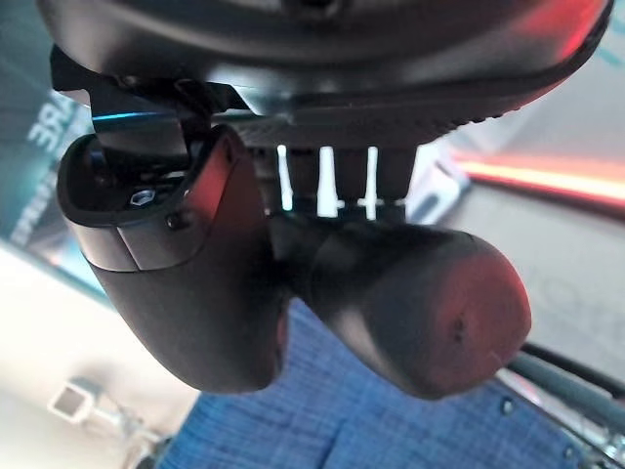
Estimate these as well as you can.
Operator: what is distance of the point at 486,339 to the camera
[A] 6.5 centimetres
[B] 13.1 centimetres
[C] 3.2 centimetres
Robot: A
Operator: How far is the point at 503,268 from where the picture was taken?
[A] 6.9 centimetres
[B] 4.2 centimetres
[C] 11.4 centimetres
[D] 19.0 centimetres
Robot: A
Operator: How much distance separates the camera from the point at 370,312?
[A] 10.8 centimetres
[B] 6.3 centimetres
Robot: B
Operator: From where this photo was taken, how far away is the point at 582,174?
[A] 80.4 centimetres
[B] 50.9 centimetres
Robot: A
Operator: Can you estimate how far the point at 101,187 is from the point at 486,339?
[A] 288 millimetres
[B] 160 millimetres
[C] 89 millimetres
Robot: C
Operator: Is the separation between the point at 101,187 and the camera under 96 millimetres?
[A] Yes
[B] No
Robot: A
